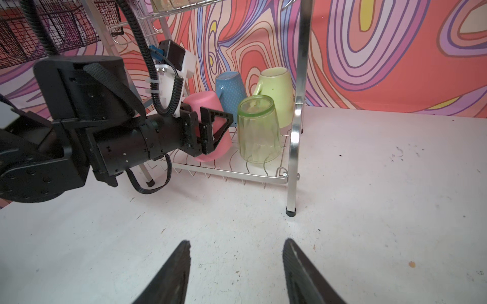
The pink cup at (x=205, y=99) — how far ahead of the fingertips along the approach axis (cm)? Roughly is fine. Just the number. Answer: 23
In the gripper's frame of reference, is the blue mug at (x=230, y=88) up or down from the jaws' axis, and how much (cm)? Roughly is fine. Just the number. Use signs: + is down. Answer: -4
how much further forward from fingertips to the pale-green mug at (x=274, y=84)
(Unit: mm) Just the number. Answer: 287
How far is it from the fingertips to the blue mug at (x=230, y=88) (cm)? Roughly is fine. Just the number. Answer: 33
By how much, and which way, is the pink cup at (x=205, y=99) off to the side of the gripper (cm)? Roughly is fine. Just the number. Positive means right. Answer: -4
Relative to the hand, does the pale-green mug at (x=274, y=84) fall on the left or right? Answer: right
